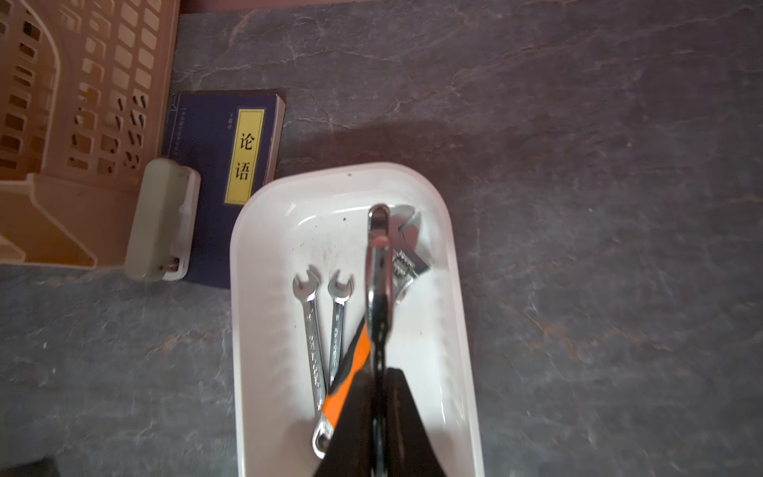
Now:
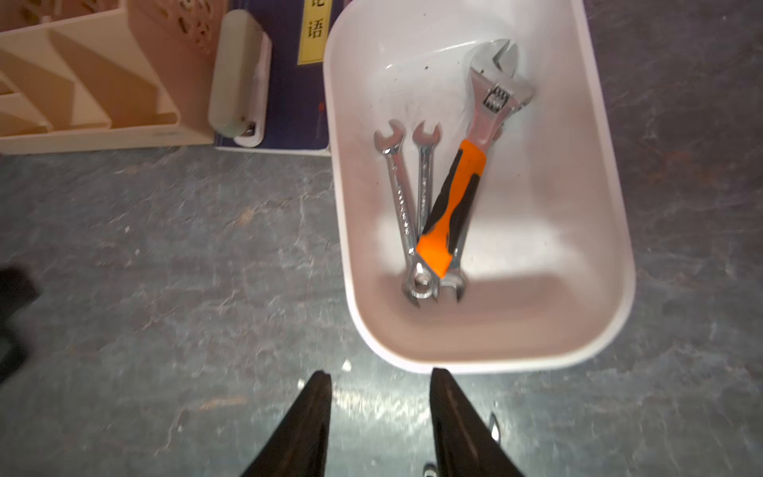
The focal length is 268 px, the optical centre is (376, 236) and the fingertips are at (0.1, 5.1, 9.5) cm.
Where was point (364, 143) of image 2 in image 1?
[281, 286]
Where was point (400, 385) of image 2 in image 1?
out of view
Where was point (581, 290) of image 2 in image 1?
[461, 457]
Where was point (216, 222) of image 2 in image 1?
[138, 347]
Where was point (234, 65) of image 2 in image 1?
[154, 215]
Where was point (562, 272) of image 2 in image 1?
[452, 433]
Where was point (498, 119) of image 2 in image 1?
[400, 286]
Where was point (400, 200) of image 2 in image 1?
[312, 350]
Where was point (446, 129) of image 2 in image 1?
[358, 282]
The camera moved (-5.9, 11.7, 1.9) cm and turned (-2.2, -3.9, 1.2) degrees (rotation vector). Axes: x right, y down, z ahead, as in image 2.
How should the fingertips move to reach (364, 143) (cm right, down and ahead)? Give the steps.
In image 1: (281, 286)
Lens distortion: small
Without the rotation = (281, 286) rotated by (2.2, 3.9, -1.2) degrees = (303, 276)
Parallax in y = 276 - 143 = 133 px
Pixels from centre = 276 - 236 = 40 px
Depth = (focal length * move down - pixels from centre * move ahead) / parallax = (268 * 11.7 - 40 * 1.9) / 133 = (3135.6 - 76) / 133 = 3059.6 / 133 = 23.0 cm
Right of the camera ≈ -1.1 cm
Down from the camera ≈ -7.4 cm
Offset = (right, down, depth) - fingertips = (-1.1, -7.4, 23.0) - (0.1, 5.1, 9.5) = (-1.2, -12.5, 13.5) cm
Is that point where the fingertips would close? no
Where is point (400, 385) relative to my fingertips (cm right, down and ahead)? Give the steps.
In image 1: out of view, so can't triangulate
Estimated depth ≈ 23.2 cm
Right of the camera ≈ 2.1 cm
Down from the camera ≈ 12.1 cm
Offset = (right, down, depth) - fingertips = (2.1, 12.1, 23.2) - (0.1, 5.1, 9.5) = (2.0, 7.0, 13.7) cm
Is that point where the fingertips would close? no
